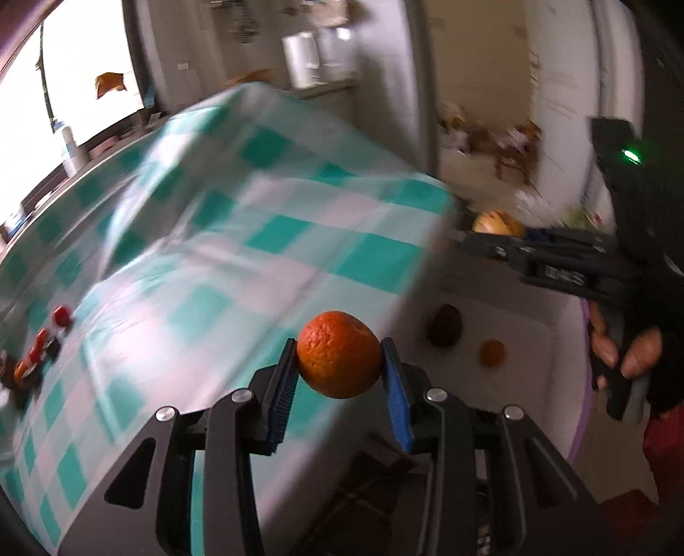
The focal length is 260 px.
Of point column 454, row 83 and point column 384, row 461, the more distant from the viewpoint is point column 454, row 83.
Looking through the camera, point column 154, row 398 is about 5.6 inches away.
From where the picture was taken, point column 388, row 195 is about 10.7 inches away.
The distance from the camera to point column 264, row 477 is 4.1 inches.
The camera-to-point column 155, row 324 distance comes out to 7.7 inches.
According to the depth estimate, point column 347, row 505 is 7.1 inches from the camera.
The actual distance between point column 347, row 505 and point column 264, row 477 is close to 5.5 inches.
